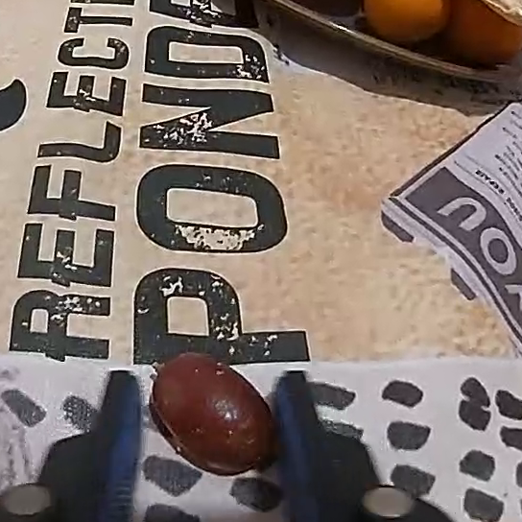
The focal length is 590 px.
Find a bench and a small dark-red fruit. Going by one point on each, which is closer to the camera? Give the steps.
Bench: at (38, 160), depth ≈ 15.8 cm
Small dark-red fruit: at (213, 412), depth ≈ 11.6 cm
Comparison: 11.6 < 15.8
Answer: small dark-red fruit
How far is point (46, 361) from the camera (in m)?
0.128
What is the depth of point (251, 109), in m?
0.183
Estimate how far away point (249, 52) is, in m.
0.199
